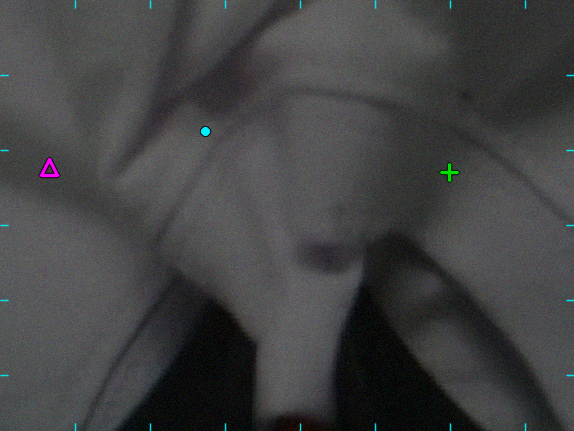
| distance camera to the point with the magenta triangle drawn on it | 114 millimetres |
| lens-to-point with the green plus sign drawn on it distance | 114 millimetres |
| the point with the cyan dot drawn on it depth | 111 millimetres |
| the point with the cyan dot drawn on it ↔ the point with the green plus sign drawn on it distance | 35 millimetres |
